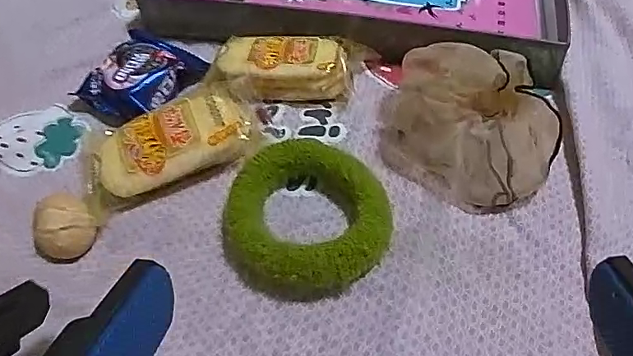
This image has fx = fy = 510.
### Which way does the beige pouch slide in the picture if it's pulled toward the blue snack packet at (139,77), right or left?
left

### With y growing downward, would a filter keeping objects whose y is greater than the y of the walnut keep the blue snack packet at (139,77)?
no

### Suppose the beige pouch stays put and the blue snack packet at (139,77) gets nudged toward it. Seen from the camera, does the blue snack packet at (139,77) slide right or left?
right

